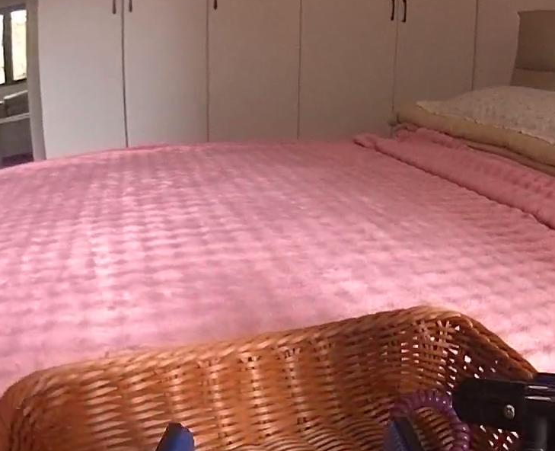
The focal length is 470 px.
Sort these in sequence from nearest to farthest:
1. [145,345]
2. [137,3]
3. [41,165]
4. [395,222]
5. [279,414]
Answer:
[279,414], [145,345], [395,222], [41,165], [137,3]

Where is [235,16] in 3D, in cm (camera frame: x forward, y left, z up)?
(188.7, 18.1, 91.3)

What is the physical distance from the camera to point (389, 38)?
209.6 cm

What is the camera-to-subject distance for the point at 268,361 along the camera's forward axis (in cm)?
26.0

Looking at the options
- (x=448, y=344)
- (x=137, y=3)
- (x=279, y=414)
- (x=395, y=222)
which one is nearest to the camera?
(x=279, y=414)

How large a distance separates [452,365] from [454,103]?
130.8 centimetres

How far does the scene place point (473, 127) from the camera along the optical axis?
4.036 ft

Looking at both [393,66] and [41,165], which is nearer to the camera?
[41,165]

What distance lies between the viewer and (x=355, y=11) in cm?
201.5

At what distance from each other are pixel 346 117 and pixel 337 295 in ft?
6.04

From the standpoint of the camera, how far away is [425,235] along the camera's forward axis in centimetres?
61.9

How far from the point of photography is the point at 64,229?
2.043ft

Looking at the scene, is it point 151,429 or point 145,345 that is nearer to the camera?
point 151,429

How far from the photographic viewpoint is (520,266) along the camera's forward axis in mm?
539

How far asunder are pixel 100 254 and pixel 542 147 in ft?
3.18

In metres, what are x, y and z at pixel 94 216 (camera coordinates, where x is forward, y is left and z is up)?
(0.674, 0.276, 0.021)

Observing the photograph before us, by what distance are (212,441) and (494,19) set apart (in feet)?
7.97

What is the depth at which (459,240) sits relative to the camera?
0.62 metres

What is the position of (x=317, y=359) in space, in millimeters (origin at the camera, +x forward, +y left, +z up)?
(269, -24, -79)

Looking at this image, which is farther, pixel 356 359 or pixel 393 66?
pixel 393 66

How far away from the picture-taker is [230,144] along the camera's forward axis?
4.267 feet

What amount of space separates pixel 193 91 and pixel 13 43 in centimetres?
278.9

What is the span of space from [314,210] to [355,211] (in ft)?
0.21
